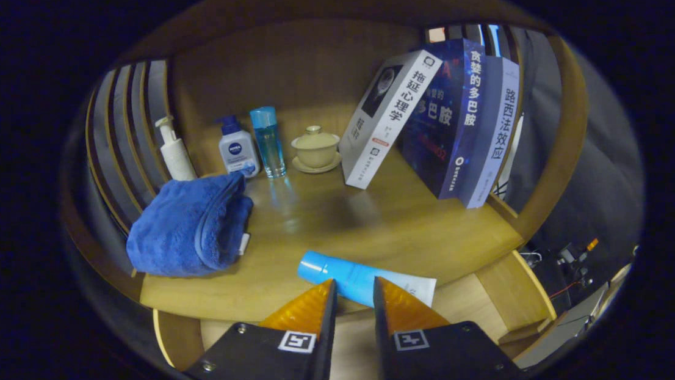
Input: Which has the lower depth value, point (379, 139) or the folded blue towel at (191, 225)?
Output: Looking at point (379, 139) and the folded blue towel at (191, 225), what sits nearer the lens is the folded blue towel at (191, 225).
Input: From the camera, how far is the saucer at (309, 170) in cm?
Output: The distance from the camera to the saucer at (309, 170) comes out to 33.3 cm.
Input: need distance the small lotion bottle at (237, 148) to the wooden countertop at (390, 228)
Use cm.
Output: The distance separating the small lotion bottle at (237, 148) and the wooden countertop at (390, 228) is roughly 28.5 cm.
Input: How far is the pulled-out wooden drawer at (511, 291) from where the picture was taken in cm?
Output: The depth of the pulled-out wooden drawer at (511, 291) is 16.5 cm.
Input: How far from the folded blue towel at (191, 225) is the saucer at (309, 170) in cm?
Output: The direct distance between the saucer at (309, 170) and the folded blue towel at (191, 225) works out to 21.4 cm.
Input: Camera distance of the wooden countertop at (390, 228) in cm?
Output: Measured from the camera, the wooden countertop at (390, 228) is 22.5 cm away.
Input: Given the small lotion bottle at (237, 148) and the light blue tube at (353, 278), return the one farther from the camera.
Output: As for the small lotion bottle at (237, 148) and the light blue tube at (353, 278), the farther away is the small lotion bottle.
Input: From where this photo was taken, how far away is point (442, 274) in cm?
Output: Seen from the camera, point (442, 274) lies at a depth of 16.2 cm.
